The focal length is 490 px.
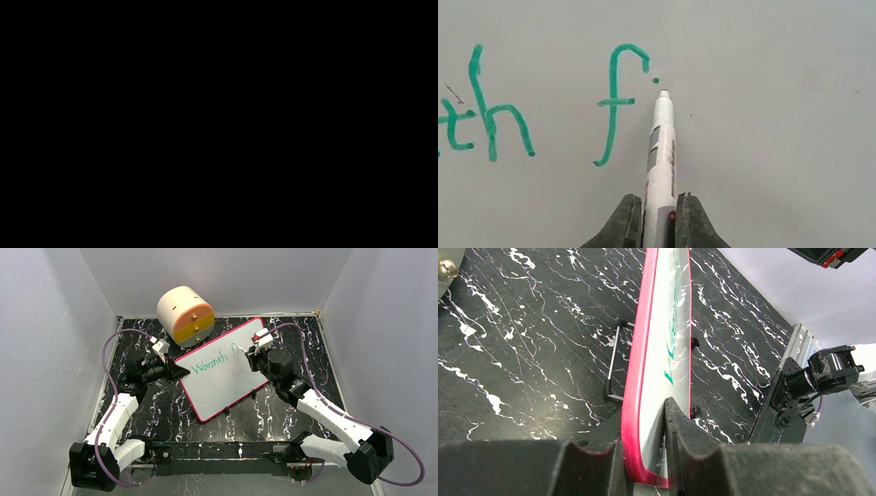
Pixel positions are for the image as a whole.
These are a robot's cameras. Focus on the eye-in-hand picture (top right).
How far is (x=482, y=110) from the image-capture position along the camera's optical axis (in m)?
0.218

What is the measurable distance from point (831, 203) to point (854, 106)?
0.054 m

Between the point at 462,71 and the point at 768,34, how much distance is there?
0.133m

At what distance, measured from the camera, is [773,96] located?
22.5 centimetres

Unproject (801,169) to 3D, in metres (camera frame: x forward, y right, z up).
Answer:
(0.240, 0.073, -0.023)

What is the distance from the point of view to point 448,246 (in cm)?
24.2

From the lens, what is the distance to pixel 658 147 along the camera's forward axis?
174mm

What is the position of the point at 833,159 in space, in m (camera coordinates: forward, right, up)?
(0.239, 0.089, -0.018)

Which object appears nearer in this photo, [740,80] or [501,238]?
[740,80]

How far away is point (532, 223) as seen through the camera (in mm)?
240

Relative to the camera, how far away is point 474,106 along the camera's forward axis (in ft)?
0.713

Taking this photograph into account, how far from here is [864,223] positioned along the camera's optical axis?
25.5 centimetres

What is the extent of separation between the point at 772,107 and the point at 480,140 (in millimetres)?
135

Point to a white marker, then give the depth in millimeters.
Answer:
(661,157), 164 millimeters

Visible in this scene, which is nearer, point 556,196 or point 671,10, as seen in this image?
point 671,10

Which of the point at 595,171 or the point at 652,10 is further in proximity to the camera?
the point at 595,171

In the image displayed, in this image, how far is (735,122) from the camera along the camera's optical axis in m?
0.228

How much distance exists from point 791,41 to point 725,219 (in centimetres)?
9.6
